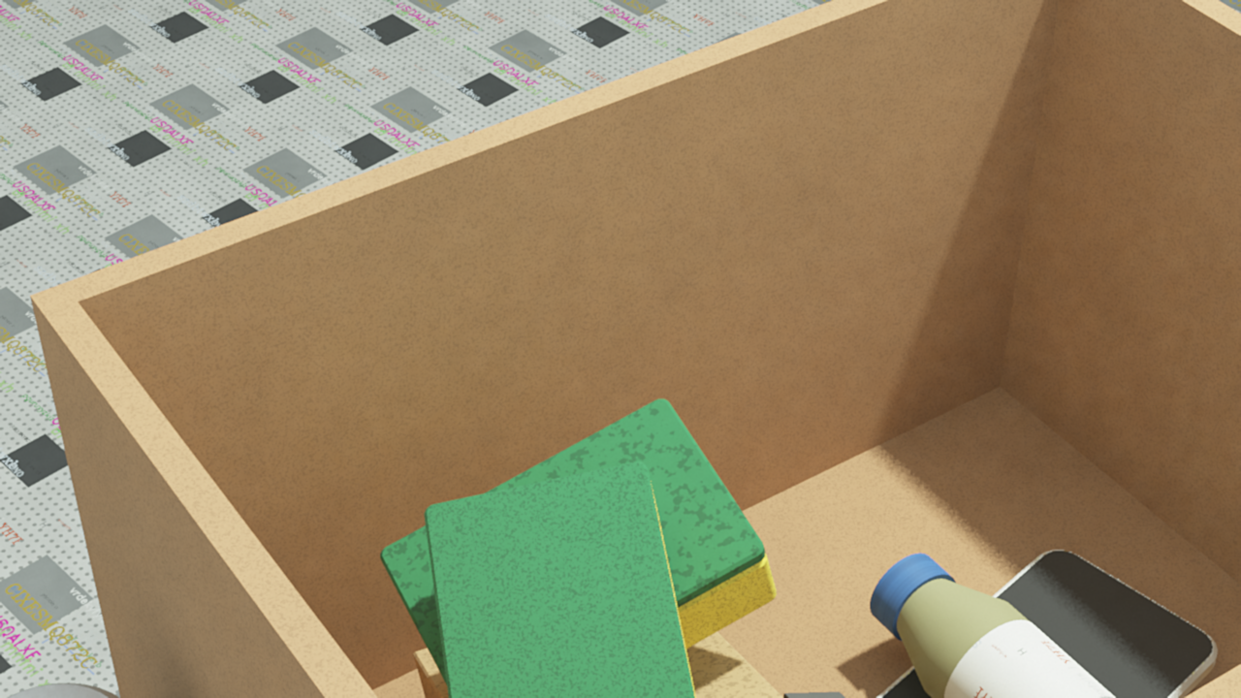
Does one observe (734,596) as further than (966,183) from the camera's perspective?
No

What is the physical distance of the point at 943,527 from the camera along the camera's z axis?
85.0 centimetres

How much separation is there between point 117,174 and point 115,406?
1.643 m

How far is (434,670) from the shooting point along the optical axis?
0.718m

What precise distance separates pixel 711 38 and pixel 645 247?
1658 mm

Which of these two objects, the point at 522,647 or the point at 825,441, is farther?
the point at 825,441

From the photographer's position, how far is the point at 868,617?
2.669 ft

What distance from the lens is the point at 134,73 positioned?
7.574 ft

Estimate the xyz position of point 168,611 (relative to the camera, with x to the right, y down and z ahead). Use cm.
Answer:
(-12.8, 7.4, 61.2)

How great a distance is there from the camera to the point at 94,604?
67.72 inches

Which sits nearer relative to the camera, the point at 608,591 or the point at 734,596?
the point at 608,591

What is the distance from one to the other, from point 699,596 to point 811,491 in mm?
232

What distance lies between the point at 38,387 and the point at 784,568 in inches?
48.59

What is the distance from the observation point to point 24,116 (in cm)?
224.5

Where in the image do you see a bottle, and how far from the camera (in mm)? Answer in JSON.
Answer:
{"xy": [971, 639], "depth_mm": 739}

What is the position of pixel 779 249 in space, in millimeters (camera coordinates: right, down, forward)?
(57, -36, 779)

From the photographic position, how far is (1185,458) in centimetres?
82.7

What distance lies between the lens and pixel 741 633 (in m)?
0.807
